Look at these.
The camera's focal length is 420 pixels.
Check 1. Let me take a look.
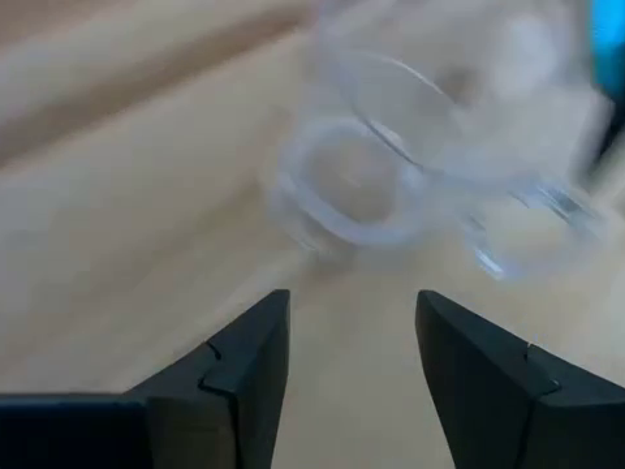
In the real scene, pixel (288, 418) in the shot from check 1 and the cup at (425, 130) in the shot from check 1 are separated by 14 cm, point to point.
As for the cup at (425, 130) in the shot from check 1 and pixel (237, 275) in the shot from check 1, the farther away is the cup at (425, 130) in the shot from check 1.
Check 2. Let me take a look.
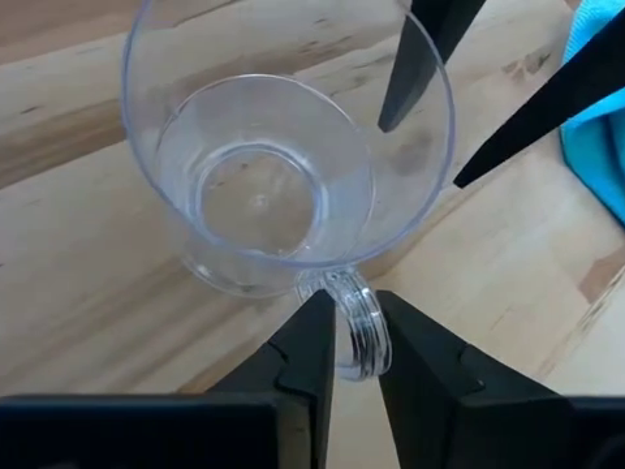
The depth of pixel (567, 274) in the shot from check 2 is 22 cm.
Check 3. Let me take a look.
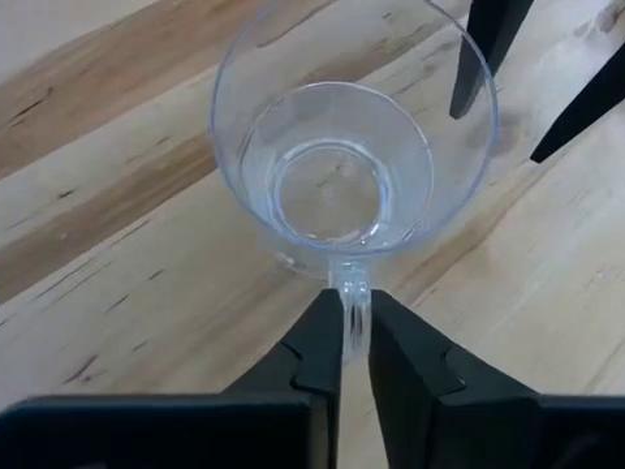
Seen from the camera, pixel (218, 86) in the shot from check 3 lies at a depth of 20 cm.
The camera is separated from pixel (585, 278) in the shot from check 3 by 21 cm.
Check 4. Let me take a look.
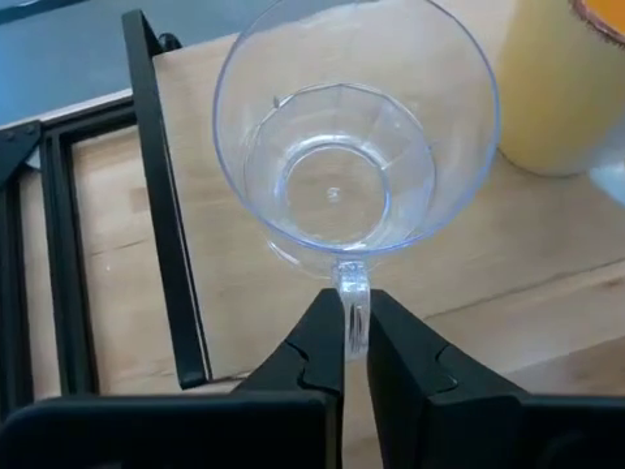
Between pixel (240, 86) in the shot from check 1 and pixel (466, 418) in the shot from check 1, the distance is 16 cm.
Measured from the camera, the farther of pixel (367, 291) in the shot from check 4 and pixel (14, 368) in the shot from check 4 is pixel (14, 368) in the shot from check 4.
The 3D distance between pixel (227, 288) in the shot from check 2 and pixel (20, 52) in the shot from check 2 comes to 12 cm.
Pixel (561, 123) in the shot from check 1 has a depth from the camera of 23 cm.
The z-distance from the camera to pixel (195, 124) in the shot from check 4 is 25 cm.
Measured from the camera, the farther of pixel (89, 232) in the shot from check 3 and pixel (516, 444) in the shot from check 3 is pixel (89, 232) in the shot from check 3.
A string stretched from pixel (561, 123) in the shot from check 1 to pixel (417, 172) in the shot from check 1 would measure 10 cm.
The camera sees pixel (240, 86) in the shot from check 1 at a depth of 19 cm.
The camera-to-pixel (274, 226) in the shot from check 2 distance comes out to 17 cm.
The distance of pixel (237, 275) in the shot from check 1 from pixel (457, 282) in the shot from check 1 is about 10 cm.
